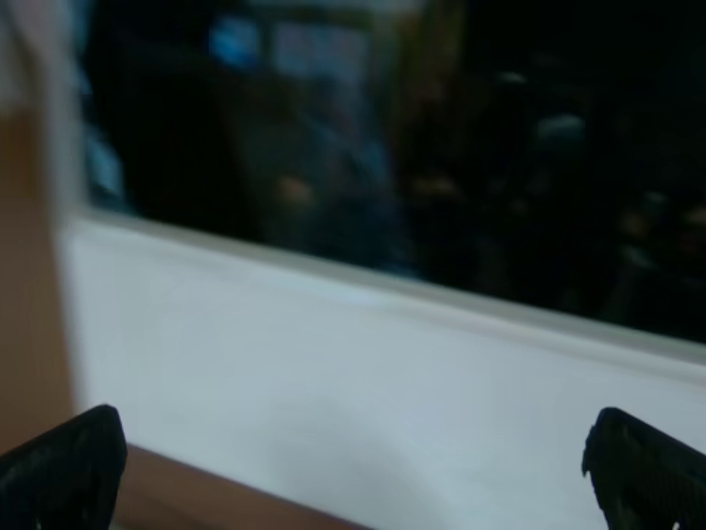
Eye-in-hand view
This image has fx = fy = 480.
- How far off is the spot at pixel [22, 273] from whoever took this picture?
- 612 mm
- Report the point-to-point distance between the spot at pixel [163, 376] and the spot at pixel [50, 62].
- 431 mm
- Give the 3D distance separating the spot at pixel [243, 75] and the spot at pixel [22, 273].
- 382 mm
